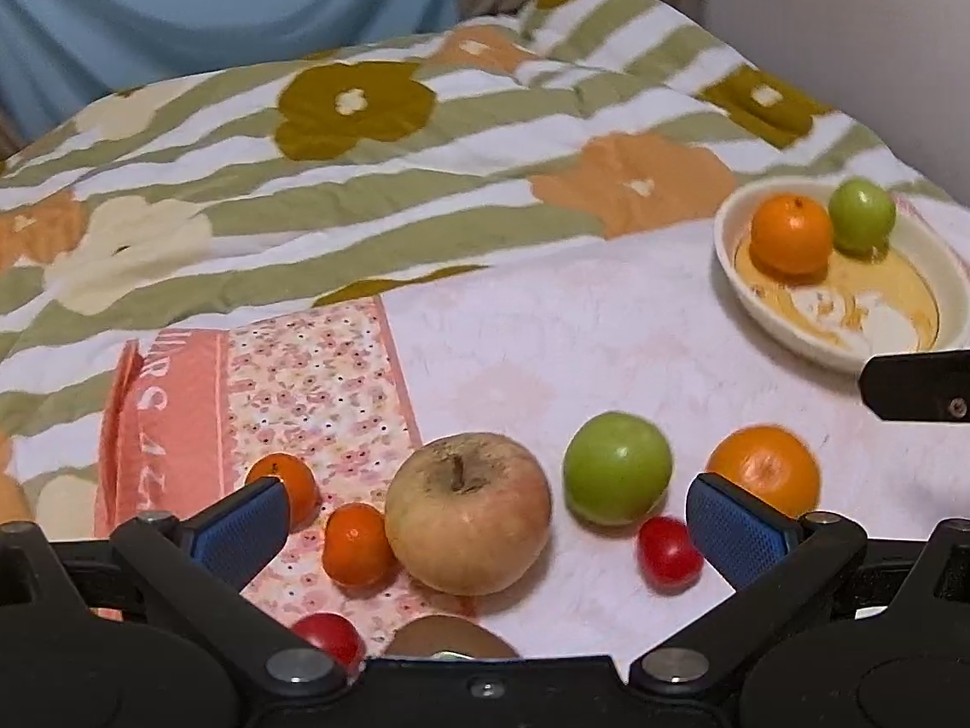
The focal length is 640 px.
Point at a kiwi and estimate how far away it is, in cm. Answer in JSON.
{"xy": [444, 642], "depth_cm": 22.9}
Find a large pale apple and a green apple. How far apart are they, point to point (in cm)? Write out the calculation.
Large pale apple: at (467, 514), depth ~ 24.5 cm
Green apple: at (617, 468), depth ~ 27.9 cm
Gap across the image ~ 6.7 cm
Depth gap = 27.9 - 24.5 = 3.4 cm
Distance = sqrt(gap across the image**2 + depth gap**2) = sqrt(6.7**2 + 3.4**2) = 7.5 cm
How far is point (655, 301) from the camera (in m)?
0.408
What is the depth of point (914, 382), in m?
0.142
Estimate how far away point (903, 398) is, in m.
0.145
